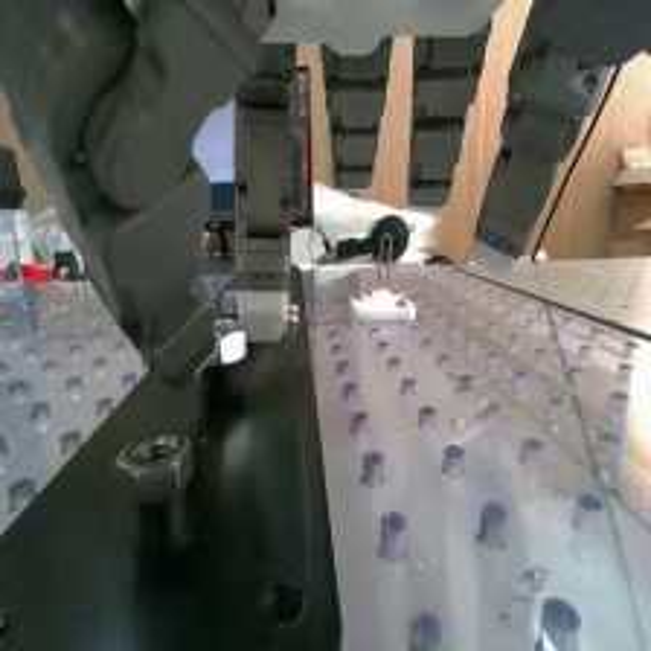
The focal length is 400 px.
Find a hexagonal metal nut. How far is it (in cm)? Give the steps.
Pixel: (158, 469)
Edge pixels: (147, 439), (167, 499)
Size in pixels = sqrt((167 - 147)**2 + (499 - 439)**2) = 63 px
True size ~ 1.2 cm
Depth = focal length * true size / size in pixels = 400 * 1.2 / 63 = 7.6 cm
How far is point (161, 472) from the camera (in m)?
0.073
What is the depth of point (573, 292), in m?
0.331
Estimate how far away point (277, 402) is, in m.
0.135
